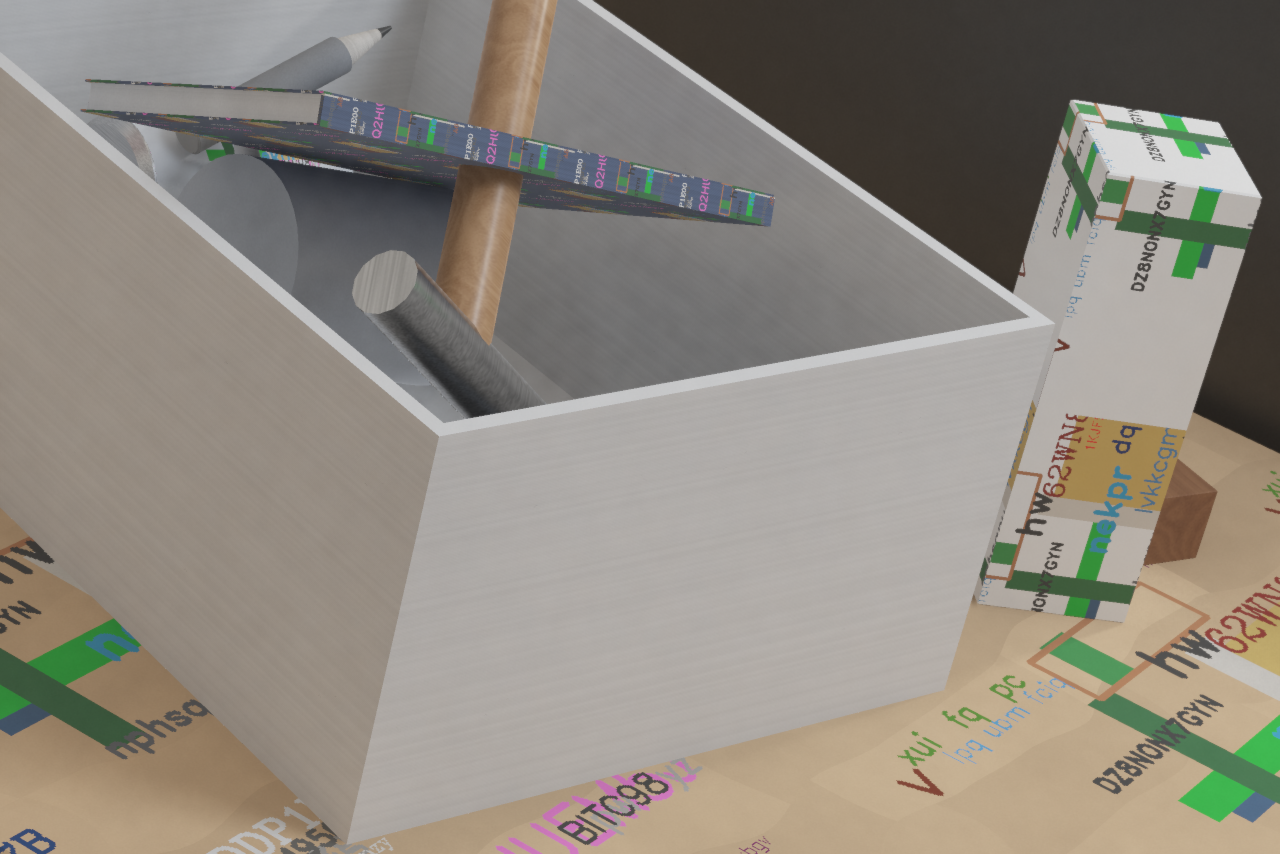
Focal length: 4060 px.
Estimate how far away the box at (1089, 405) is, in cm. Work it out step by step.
Real size ≈ 21.7 cm
Endpoints: (1029, 610), (1176, 116)
Size in the image = sqrt((1176 - 1029)^2 + (610 - 116)^2) = 515 px
Depth = focal length * real size / size in the image = 4060 * 21.7 / 515 = 171.1 cm
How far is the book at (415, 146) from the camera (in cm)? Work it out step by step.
Real size ≈ 26.8 cm
Endpoints: (104, 80), (770, 223)
Size in the image = sqrt((770 - 104)^2 + (223 - 80)^2) = 681 px
Depth = focal length * real size / size in the image = 4060 * 26.8 / 681 = 159.8 cm
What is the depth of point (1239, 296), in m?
1.91
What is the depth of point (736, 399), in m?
1.47
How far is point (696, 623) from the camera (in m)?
1.52
